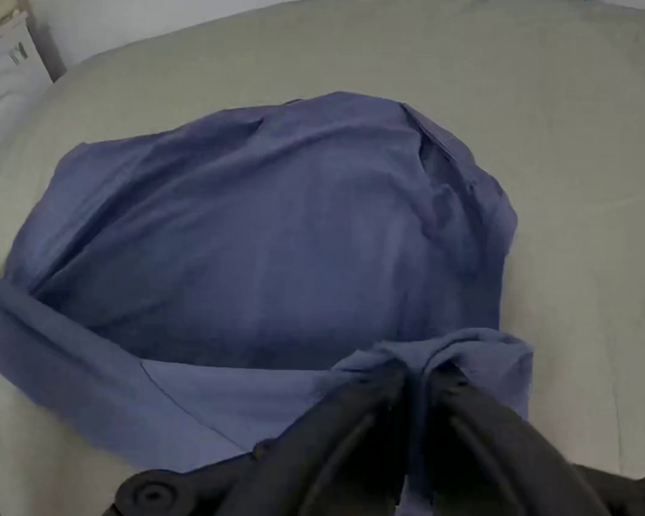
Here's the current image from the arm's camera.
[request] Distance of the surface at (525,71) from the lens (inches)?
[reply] 13.1 inches
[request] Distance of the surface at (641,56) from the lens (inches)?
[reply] 11.7 inches
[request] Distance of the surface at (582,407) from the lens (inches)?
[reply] 6.0 inches
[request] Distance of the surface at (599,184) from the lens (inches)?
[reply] 8.6 inches
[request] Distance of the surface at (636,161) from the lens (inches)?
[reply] 8.5 inches
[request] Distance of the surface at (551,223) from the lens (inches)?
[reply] 8.5 inches
